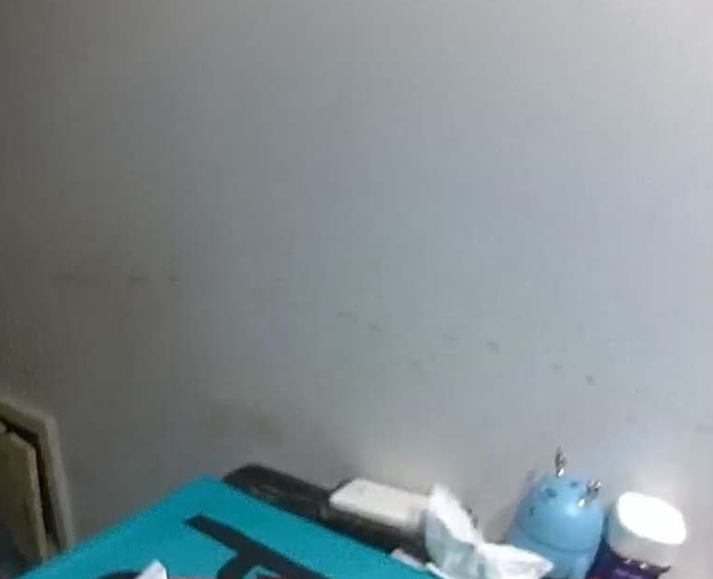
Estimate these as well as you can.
Q1. How much greater is the camera distance to point [23, 545] than to point [148, 25]? Use centimeters.
A1. 30.1

Q2. Work out how far point [559, 419] is from the camera's viewpoint. Use centimeters.
A2. 49.4

Q3. Find the distance between point [319, 531] and the camera. Use centimeters.
A3. 51.1

Q4. is point [578, 81] further away than 35 centimeters from cam
A4. yes

Q5. Estimate how far point [73, 173] lies from point [23, 545] in the physical scene. Use centimeters.
A5. 75.8

